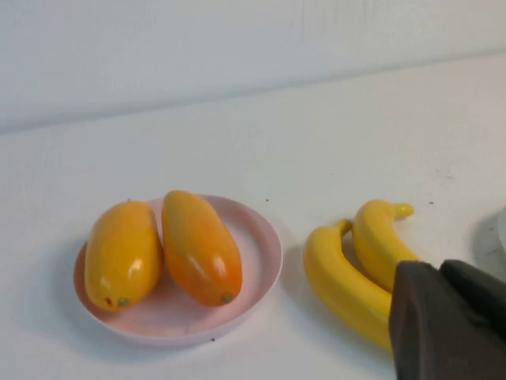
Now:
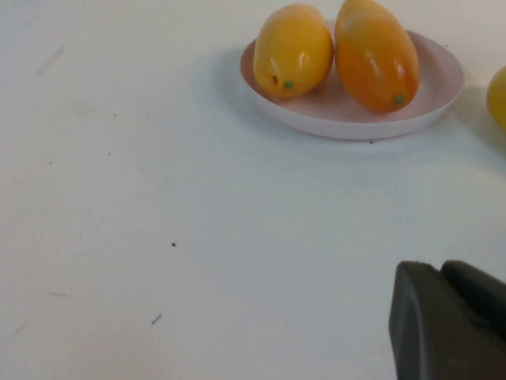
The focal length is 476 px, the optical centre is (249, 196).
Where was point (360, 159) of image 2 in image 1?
[204, 360]
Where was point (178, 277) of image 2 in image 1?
out of view
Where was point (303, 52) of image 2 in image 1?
[132, 264]
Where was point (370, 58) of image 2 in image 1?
[194, 264]
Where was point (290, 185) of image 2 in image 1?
out of view
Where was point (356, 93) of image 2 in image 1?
[190, 292]
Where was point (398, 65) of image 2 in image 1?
[219, 267]
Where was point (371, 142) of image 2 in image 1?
[213, 340]
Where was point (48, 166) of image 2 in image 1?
out of view
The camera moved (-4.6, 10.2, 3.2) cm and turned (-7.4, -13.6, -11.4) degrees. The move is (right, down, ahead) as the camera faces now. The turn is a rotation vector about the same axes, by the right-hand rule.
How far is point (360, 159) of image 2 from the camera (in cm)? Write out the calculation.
Same point in image 1: (204, 360)
Lens distortion: small
Without the rotation = (204, 360) rotated by (7.4, 13.6, 11.4) degrees = (292, 293)
Disparity in y = 293 - 159 = 134 px
Pixels from centre = 293 - 196 = 97 px
Depth = (focal length × move down - pixels from centre × move ahead) / disparity = (476 × 10.2 - 97 × 3.2) / 134 = (4855.2 - 310.4) / 134 = 4544.8 / 134 = 33.9 cm
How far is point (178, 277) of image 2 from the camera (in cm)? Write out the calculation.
Same point in image 1: out of view, so can't triangulate
Depth by eye ≈ 26.8 cm
